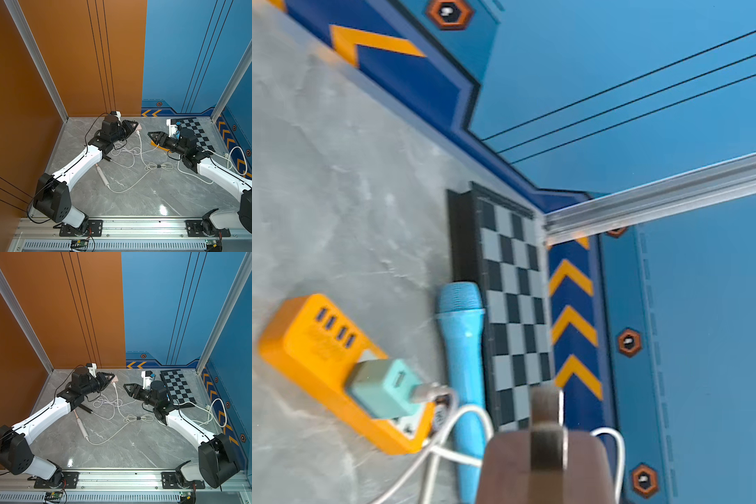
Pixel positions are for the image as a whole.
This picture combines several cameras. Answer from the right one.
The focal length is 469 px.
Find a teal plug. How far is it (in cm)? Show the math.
Position in the image: (386, 387)
Endpoints: (347, 389), (415, 391)
Size in pixels = sqrt((415 - 347)^2 + (391 - 389)^2) = 68 px
True size ≈ 5.0 cm
Depth = focal length * true size / size in pixels = 469 * 5.0 / 68 = 34.5 cm
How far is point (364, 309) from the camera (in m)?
0.43
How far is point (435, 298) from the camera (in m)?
0.52
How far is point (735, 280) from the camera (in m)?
0.72
